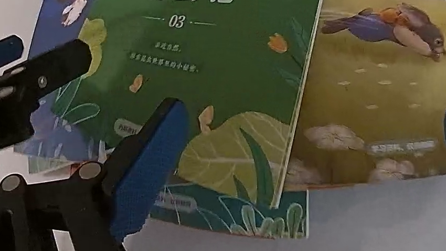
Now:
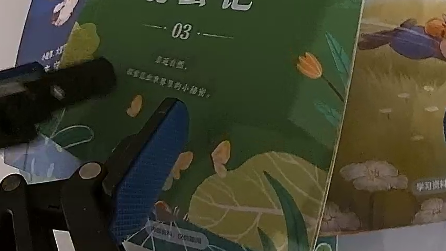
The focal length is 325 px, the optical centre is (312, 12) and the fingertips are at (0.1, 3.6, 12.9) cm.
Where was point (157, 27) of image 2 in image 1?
[156, 19]
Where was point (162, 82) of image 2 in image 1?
[160, 62]
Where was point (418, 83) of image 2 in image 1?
[374, 61]
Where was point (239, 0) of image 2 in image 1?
out of view
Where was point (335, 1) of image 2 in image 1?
out of view
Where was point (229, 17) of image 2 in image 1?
[215, 8]
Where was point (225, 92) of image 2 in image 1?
[211, 67]
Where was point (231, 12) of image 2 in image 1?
[217, 4]
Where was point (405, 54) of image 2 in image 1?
[362, 37]
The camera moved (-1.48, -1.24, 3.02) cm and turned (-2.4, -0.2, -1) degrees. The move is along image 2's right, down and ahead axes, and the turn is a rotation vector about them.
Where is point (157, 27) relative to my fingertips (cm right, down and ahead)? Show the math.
Match in image 1: (156, 19)
Lens distortion: large, but it has little effect on this depth
Corrected for the turn = (156, 19) rotated by (2.4, 0.2, 1) degrees = (157, 3)
Parallax in y = 3 − 27 = -24 px
Pixels from centre = 3 − 12 = -9 px
Depth = (focal length × move down − pixels from centre × move ahead) / parallax = (325 × (-1.24) − (-9) × 3.02) / (-24) = (-403 − (-27.18)) / (-24) = -375.82 / (-24) = 15.7 cm
Right of the camera ≈ -8.2 cm
Down from the camera ≈ 0.8 cm
From the fingertips = (right, down, depth) − fingertips = (-8.2, 0.8, 15.7) − (0.1, 3.6, 12.9) = (-8.3, -2.8, 2.8) cm
Between the fingers? no
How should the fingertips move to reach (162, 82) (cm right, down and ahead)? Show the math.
Match in image 1: (160, 62)
Lens distortion: large, but it has little effect on this depth
Corrected for the turn = (160, 62) rotated by (2.4, 0.2, 1) degrees = (161, 45)
Parallax in y = 45 − 82 = -37 px
Pixels from centre = 45 − 12 = 33 px
Depth = (focal length × move down − pixels from centre × move ahead) / parallax = (325 × (-1.24) − 33 × 3.02) / (-37) = (-403 − 99.66) / (-37) = -502.66 / (-37) = 13.6 cm
Right of the camera ≈ -6.9 cm
Down from the camera ≈ 3.2 cm
From the fingertips = (right, down, depth) − fingertips = (-6.9, 3.2, 13.6) − (0.1, 3.6, 12.9) = (-7.0, -0.4, 0.7) cm
Between the fingers? no
